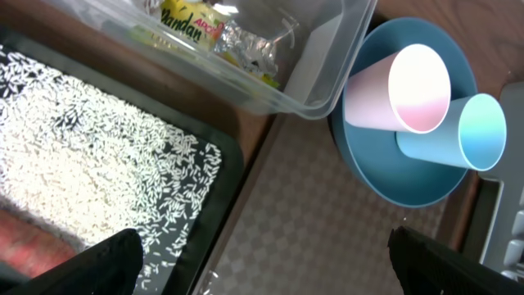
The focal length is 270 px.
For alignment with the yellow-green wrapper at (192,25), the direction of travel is left.
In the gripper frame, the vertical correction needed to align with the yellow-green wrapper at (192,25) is 6.6cm up.
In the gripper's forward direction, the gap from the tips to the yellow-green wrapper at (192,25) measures 18.6cm.
